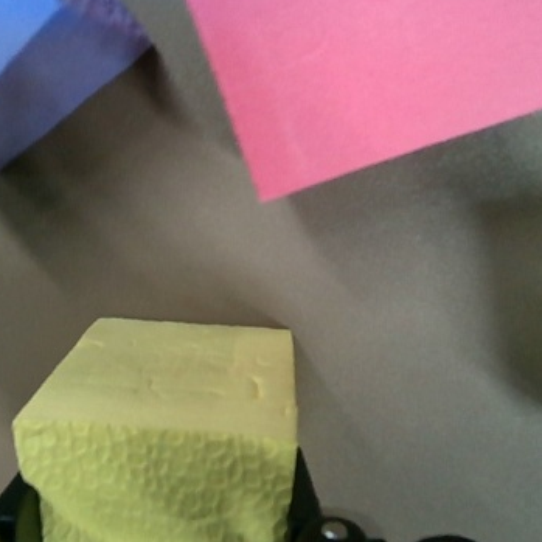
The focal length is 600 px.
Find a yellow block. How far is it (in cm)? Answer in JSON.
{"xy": [156, 441], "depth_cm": 12.2}
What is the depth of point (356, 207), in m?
0.16
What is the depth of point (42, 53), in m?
0.12
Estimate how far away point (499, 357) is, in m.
0.17
